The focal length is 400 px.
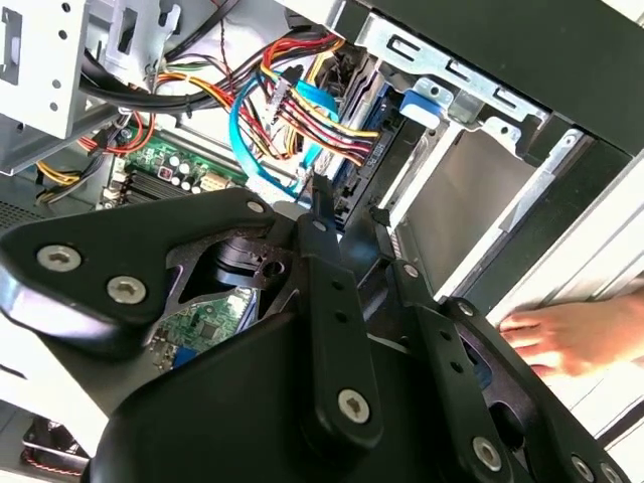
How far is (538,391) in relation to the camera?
0.311 ft

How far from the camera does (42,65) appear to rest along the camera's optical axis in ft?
0.522

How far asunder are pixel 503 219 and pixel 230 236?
0.443 feet

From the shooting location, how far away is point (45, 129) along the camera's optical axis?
172 mm

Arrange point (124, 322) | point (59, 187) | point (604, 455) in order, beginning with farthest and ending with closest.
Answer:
point (59, 187) → point (604, 455) → point (124, 322)

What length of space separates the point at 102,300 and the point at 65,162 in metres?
0.347

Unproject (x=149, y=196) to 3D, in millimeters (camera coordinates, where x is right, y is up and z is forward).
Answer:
(-148, 37, 344)

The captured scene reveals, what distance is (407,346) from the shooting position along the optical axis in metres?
0.097

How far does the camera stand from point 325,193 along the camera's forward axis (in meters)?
0.149

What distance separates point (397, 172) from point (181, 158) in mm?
210

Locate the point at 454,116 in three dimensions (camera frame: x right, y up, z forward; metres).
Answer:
(0.058, 0.054, 0.173)

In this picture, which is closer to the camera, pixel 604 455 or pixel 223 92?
pixel 604 455

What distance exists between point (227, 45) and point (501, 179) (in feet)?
0.715

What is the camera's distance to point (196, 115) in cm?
32.3

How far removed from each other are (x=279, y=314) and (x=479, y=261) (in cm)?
13.8

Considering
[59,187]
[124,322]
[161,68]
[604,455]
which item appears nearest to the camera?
[124,322]

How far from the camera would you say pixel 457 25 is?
138mm

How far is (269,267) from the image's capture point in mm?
112

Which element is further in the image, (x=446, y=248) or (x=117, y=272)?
(x=446, y=248)

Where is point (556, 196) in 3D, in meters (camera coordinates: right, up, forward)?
(0.102, 0.018, 0.170)

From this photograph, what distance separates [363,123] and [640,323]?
0.392 m

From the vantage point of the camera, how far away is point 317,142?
17.7 centimetres

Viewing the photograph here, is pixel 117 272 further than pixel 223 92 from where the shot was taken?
No
